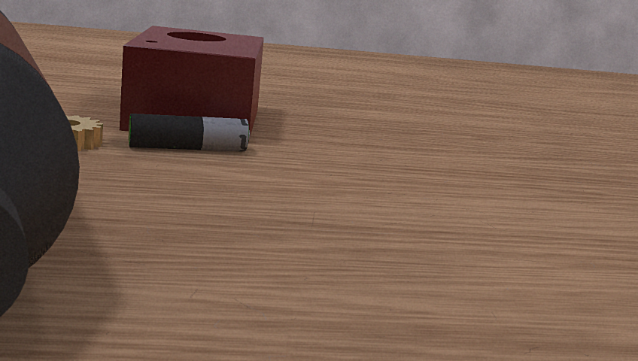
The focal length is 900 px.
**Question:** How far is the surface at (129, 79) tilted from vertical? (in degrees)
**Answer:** 0

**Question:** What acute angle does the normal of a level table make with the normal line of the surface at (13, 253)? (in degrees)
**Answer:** 90

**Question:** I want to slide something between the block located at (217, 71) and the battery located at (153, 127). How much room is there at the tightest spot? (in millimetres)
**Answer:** 8

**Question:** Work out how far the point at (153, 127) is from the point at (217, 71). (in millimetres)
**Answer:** 43

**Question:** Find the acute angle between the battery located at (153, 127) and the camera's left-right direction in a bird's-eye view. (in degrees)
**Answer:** 14

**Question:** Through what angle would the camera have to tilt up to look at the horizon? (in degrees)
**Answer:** 16

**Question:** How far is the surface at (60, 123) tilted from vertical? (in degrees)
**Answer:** 24

